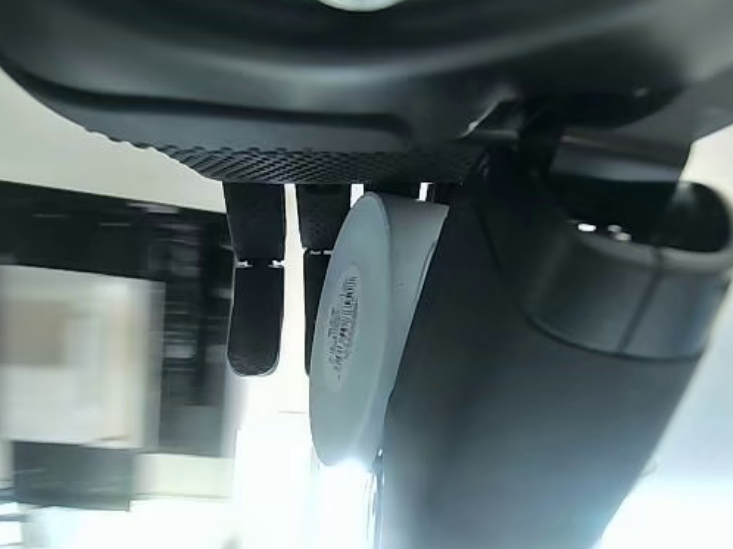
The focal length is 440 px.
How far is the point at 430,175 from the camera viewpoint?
101 millimetres

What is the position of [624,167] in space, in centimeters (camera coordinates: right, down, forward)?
(3.1, -1.3, 5.4)

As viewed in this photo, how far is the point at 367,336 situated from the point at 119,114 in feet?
0.19

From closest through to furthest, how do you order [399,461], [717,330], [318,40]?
[318,40]
[399,461]
[717,330]

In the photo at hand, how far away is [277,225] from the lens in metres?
0.16

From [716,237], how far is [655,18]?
0.03 m

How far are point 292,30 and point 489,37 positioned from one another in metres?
0.02

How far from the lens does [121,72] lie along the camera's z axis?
0.171 feet

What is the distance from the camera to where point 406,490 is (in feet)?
0.23

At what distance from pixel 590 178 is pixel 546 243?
1.2 centimetres

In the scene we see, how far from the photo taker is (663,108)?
2.10 inches

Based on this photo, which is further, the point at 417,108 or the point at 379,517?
the point at 379,517

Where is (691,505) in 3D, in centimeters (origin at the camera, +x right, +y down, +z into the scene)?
(7.4, 5.3, 10.4)

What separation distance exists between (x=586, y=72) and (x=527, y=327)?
3.0 cm

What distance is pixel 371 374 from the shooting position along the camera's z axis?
0.281 ft

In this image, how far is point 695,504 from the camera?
10.4 cm

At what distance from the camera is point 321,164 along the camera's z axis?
4.02 inches

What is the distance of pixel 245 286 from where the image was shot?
0.521ft

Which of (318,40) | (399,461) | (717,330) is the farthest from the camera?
(717,330)

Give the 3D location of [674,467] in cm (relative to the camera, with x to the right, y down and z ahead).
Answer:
(6.8, 4.3, 10.1)

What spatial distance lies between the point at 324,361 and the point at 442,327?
61mm

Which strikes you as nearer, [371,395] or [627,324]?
[627,324]

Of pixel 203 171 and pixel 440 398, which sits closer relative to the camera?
pixel 440 398
